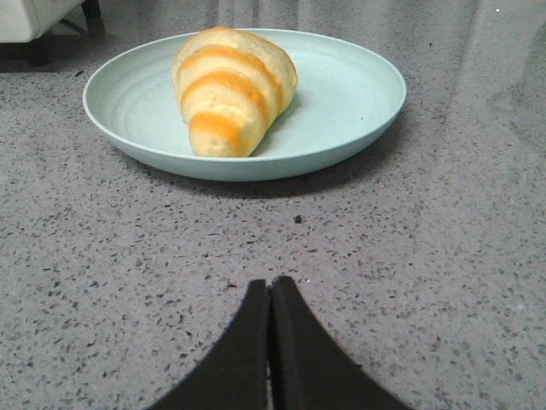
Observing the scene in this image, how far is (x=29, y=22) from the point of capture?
1.065ft

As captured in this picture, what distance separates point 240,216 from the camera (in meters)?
0.208

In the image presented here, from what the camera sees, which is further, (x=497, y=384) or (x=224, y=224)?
(x=224, y=224)

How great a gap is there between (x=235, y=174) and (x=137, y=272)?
2.55 inches

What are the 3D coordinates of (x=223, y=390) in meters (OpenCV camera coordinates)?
(-0.008, 0.031, 0.067)

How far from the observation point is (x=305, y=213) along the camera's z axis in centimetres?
20.9

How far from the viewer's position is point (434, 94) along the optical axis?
32.0 centimetres

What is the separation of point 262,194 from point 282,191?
0.011 m

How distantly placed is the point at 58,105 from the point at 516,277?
0.999 ft

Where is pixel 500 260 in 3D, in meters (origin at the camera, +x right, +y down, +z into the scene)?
(0.098, 0.028, 0.184)

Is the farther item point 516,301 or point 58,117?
point 58,117

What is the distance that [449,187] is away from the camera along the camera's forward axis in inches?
8.90

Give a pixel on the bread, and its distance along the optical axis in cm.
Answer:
(231,85), 24.2 cm

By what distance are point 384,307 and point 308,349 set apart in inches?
3.68

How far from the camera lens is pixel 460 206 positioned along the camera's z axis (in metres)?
0.214

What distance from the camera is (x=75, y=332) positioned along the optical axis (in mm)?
156

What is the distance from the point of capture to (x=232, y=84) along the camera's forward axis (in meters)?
0.242

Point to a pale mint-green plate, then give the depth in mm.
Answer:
[350, 95], 307 mm
